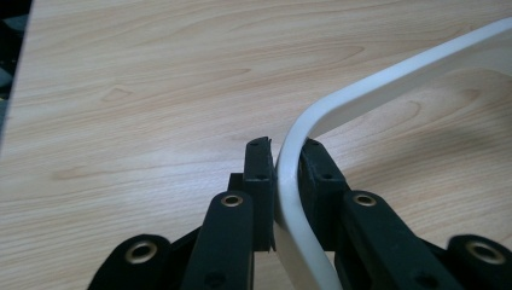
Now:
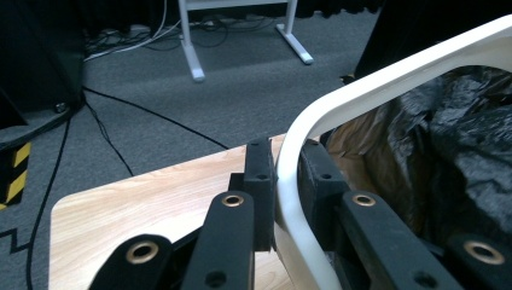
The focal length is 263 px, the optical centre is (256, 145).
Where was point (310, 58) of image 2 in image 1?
out of view
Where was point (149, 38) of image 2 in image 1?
out of view
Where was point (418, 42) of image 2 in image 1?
out of view
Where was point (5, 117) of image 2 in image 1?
out of view
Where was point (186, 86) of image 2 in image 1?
out of view
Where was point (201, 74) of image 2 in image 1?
out of view
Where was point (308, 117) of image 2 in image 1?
moved
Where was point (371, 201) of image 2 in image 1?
on the gripper
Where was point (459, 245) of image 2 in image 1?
on the gripper
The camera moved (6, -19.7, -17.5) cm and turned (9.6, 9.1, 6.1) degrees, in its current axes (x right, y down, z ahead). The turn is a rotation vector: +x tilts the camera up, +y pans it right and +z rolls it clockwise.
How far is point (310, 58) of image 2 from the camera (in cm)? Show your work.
Same point in image 1: out of view, so can't triangulate
Estimated depth ≈ 176.3 cm
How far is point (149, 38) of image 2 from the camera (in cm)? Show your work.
Same point in image 1: out of view, so can't triangulate
Estimated depth ≈ 177.9 cm
